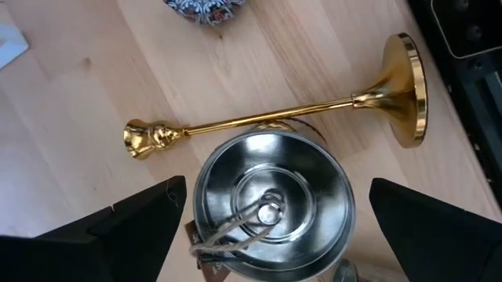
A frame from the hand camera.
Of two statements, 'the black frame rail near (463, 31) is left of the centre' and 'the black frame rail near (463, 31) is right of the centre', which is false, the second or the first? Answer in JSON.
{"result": "the first"}
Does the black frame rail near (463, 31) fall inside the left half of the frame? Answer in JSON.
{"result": "no"}
